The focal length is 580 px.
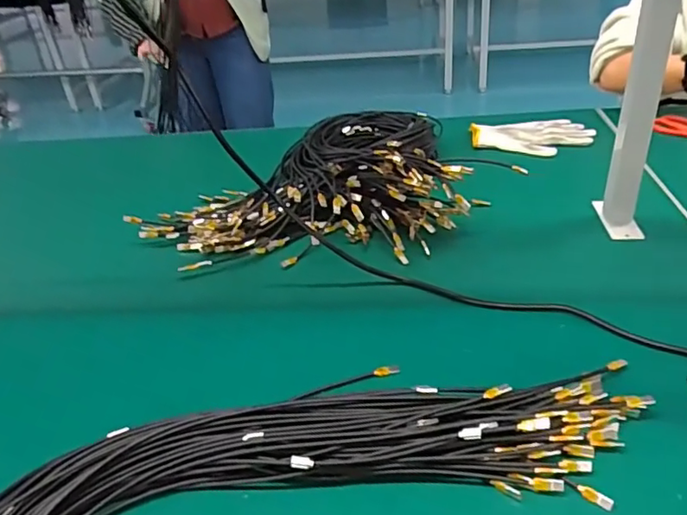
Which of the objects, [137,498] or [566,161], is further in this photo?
[566,161]

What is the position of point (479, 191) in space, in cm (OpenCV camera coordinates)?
(19.7, -9.6, 83.5)

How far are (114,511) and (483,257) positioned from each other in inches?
18.62

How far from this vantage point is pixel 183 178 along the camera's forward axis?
1.486 metres

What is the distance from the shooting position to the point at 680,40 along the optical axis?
1.077 meters

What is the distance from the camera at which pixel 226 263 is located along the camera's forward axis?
749 millimetres

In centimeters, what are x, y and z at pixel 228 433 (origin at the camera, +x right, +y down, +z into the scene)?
(-9.2, 14.1, 46.8)

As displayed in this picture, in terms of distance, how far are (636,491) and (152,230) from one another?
655mm

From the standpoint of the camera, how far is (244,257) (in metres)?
0.757

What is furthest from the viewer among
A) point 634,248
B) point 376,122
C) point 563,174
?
point 376,122

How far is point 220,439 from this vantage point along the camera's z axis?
464mm

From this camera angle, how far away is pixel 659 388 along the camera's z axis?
495mm

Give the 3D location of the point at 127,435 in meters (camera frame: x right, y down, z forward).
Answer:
(-0.175, 0.144, 0.478)

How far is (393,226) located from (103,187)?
83.6 cm

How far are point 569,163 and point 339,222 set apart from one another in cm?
38.6

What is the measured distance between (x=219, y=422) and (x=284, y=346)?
32.0 centimetres

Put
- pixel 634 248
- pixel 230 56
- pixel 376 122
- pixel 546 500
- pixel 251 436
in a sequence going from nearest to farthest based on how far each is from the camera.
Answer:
pixel 546 500 → pixel 251 436 → pixel 634 248 → pixel 376 122 → pixel 230 56

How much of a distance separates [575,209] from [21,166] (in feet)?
3.321

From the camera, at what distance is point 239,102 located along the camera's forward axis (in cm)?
209.8

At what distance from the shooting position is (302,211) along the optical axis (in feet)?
2.526

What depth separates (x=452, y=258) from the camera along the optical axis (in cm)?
70.4

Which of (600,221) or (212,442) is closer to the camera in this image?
(212,442)

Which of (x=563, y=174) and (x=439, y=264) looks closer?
(x=439, y=264)
